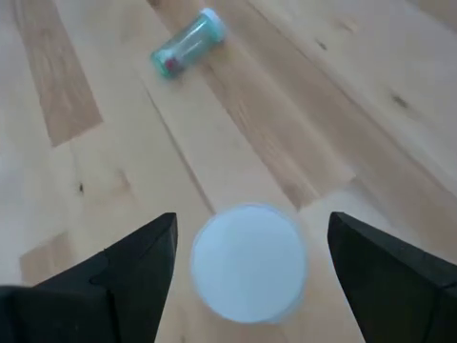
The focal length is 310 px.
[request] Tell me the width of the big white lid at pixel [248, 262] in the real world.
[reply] ~0.045 m
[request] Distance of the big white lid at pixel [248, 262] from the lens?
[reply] ~0.119 m
